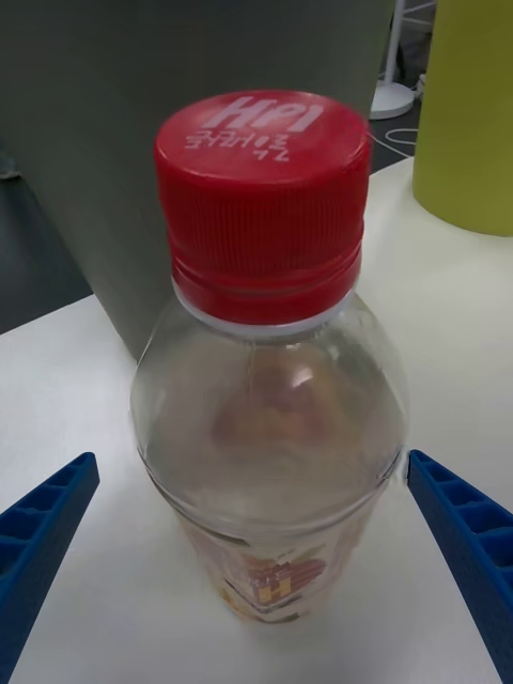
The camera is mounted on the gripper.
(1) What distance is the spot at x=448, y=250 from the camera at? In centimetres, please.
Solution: 37.2 centimeters
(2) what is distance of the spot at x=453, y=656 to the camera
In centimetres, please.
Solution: 18.3 centimeters
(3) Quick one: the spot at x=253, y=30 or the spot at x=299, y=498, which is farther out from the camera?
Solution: the spot at x=253, y=30
